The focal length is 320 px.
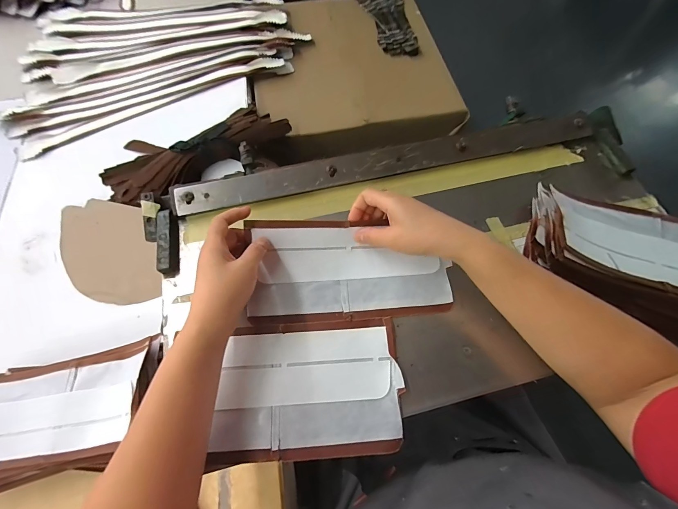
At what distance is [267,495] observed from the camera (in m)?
0.380

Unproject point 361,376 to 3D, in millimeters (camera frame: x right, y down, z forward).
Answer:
(23, 125, 324)

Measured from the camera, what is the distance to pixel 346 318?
1.139ft

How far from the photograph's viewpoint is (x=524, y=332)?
0.307 meters

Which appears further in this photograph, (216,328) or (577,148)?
(577,148)

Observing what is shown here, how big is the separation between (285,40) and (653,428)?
0.874 m

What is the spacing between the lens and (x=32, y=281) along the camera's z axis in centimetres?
49.5

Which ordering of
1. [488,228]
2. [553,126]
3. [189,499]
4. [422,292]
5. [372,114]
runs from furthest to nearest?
[372,114] > [553,126] > [488,228] > [422,292] > [189,499]

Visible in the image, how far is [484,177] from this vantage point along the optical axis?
1.391ft

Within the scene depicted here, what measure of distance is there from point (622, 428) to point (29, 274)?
0.777 metres

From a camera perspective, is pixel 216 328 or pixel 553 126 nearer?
pixel 216 328

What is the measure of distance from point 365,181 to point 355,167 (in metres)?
0.023

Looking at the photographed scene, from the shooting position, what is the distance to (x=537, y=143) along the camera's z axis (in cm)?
44.9

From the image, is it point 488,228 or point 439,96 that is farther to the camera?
point 439,96

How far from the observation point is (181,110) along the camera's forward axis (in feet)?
2.150

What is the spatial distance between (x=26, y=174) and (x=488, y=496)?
2.768ft

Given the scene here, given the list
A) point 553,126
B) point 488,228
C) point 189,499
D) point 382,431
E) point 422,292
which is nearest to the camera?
point 189,499

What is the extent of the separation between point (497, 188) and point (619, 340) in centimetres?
23.3

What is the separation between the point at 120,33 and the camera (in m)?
0.774

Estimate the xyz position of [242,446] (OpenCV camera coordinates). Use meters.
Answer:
(-0.090, 0.178, 0.293)

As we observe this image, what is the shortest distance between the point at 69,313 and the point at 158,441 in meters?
0.368

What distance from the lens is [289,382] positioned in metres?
0.317

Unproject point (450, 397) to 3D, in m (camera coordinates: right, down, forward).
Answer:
(0.110, 0.142, 0.313)
